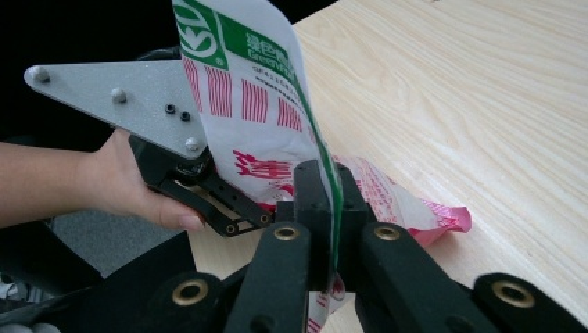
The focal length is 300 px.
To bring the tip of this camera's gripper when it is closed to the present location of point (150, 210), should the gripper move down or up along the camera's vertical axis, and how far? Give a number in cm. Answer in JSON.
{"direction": "down", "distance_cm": 2.2}

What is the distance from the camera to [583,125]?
23.2 centimetres

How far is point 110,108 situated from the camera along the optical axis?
119 millimetres

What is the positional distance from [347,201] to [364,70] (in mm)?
287

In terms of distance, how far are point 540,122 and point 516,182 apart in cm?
6.3

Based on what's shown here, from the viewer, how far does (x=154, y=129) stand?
4.91 inches

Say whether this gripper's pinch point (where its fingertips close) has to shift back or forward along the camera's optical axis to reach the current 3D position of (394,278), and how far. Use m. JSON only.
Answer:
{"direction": "back", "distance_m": 0.056}

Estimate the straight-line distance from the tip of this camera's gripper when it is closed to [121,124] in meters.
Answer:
0.082

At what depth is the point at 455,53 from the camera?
0.313 metres

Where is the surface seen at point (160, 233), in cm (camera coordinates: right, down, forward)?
(-46.6, 23.7, 105.1)

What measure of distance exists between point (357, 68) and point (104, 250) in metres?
1.132

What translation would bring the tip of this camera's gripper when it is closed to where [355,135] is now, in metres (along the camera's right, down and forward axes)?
(0.050, -0.036, 0.174)

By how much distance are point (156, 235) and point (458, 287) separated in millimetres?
1144

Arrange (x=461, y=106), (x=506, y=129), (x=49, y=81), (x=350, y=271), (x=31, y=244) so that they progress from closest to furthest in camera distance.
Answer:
(x=350, y=271) → (x=49, y=81) → (x=506, y=129) → (x=461, y=106) → (x=31, y=244)

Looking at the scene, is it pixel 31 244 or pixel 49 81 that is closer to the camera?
pixel 49 81

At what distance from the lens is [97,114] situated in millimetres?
118

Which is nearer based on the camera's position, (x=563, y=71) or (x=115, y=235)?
(x=563, y=71)

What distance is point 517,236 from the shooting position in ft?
0.656

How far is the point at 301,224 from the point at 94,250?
1278mm

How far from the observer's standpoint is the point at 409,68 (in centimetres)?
31.8

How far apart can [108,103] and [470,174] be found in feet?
0.797

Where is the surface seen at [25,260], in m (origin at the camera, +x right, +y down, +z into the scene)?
(-0.327, 0.115, 0.366)

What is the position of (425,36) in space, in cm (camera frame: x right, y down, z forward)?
(15.0, -14.7, 34.1)

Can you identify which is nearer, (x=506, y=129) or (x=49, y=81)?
(x=49, y=81)

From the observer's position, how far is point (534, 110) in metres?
0.251

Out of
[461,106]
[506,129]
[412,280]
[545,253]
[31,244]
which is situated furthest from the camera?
[31,244]

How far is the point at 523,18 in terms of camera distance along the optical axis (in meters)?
0.315
